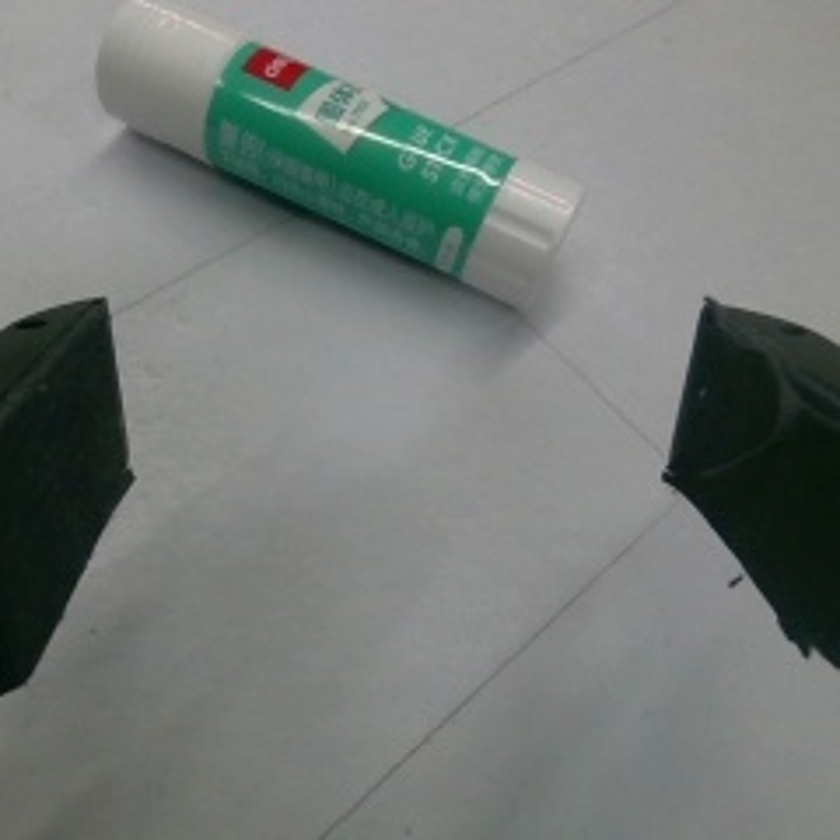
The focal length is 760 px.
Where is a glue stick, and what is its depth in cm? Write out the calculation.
Position in the image: (334, 145)
Edge pixels: (103, 43), (555, 250)
Span in the image = √((555 - 103)² + (250 - 43)²) = 497 px
True span ≈ 9.4 cm
Distance = focal length · true span / span in the image = 760 · 9.4 / 497 = 14.4 cm
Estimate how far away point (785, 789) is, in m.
0.117
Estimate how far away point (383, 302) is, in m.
0.151
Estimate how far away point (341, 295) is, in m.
0.150
